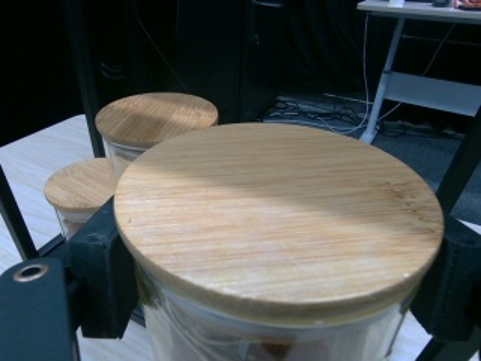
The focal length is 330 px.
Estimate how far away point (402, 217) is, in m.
0.07
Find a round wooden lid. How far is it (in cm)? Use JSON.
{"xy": [280, 221], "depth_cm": 6.3}
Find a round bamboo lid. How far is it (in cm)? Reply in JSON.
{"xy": [80, 185], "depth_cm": 23.5}
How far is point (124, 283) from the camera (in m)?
0.07
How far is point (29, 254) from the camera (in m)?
0.28
